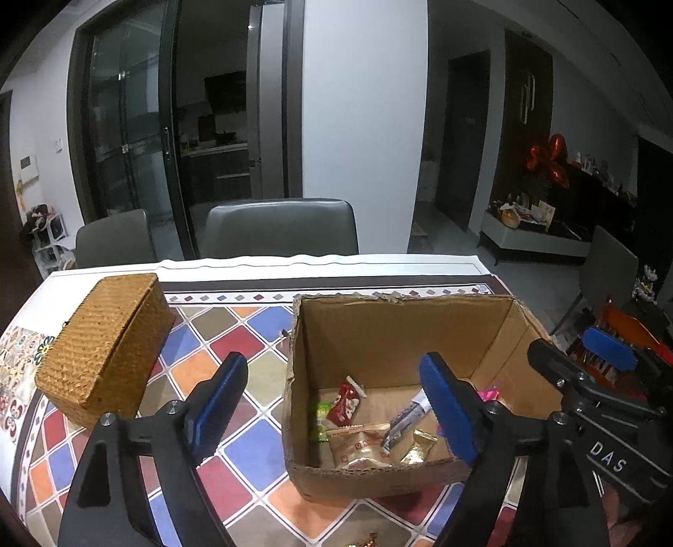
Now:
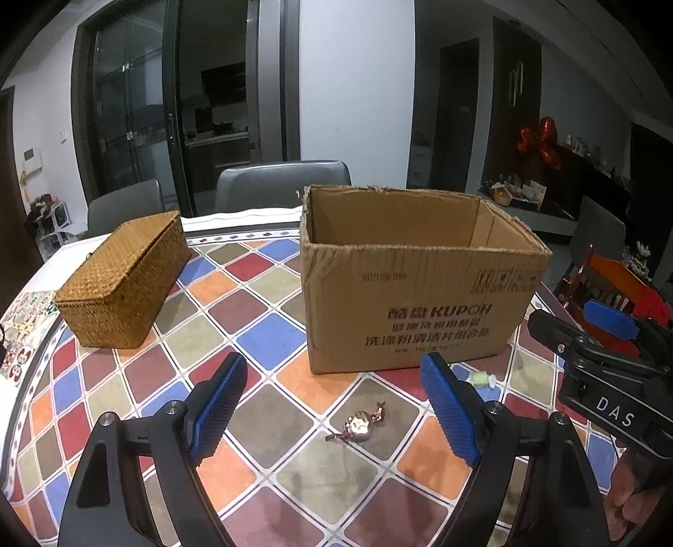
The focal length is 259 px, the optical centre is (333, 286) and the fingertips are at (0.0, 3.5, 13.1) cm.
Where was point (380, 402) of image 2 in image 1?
[372, 534]
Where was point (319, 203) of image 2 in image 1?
[313, 316]
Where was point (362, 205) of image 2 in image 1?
[369, 318]
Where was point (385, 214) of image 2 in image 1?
[398, 325]
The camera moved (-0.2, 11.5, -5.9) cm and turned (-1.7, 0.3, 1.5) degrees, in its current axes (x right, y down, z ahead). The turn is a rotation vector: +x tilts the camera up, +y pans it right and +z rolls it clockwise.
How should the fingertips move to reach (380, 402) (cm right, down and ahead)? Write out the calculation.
Same point in image 1: (372, 534)
Lens distortion: too large to triangulate
Depth by eye ≈ 21.4 cm
Right of the camera ≈ 4.2 cm
Down from the camera ≈ 10.5 cm
Offset = (right, down, depth) - fingertips = (4.2, 10.5, 21.4) - (0.0, 3.5, 13.1) = (4.2, 7.0, 8.3) cm
If I closed now, would that point be between the fingertips? no
